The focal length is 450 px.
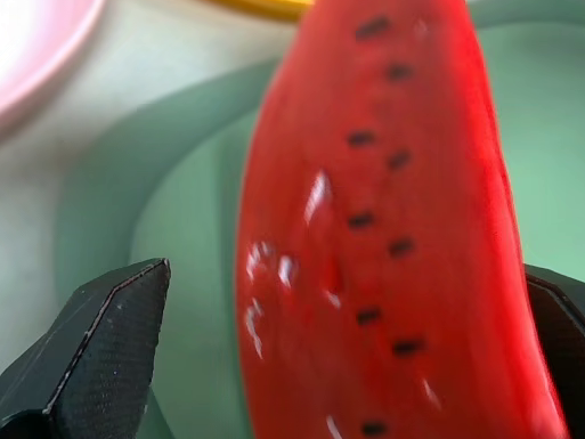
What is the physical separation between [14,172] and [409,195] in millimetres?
129

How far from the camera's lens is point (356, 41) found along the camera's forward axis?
8.4 cm

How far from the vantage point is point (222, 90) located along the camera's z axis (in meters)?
0.17

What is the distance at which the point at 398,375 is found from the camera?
0.220ft

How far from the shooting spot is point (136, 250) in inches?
5.18

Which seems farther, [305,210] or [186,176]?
[186,176]

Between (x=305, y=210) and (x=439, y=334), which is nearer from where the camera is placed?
(x=439, y=334)

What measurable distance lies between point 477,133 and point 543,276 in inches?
1.13

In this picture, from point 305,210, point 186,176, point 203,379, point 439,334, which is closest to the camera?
point 439,334

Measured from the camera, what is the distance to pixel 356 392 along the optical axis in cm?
7.4

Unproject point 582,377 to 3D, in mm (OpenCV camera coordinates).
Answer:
(42, 23, 65)

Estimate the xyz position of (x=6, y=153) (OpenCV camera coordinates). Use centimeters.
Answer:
(-9.3, -2.2, 14.4)

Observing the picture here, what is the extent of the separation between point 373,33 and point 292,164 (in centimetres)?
2.9

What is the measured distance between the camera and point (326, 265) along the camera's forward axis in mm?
81

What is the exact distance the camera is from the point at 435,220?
66 mm

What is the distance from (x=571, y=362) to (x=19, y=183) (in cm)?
15.1

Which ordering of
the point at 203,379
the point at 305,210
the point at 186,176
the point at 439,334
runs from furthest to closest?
the point at 186,176, the point at 203,379, the point at 305,210, the point at 439,334

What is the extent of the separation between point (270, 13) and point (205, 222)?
0.11 metres

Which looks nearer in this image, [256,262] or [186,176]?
[256,262]

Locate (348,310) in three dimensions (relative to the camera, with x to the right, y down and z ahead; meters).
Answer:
(0.009, 0.016, 0.076)

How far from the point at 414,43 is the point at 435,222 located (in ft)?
0.10

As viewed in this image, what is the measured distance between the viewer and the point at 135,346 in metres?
0.08

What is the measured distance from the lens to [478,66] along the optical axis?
68mm
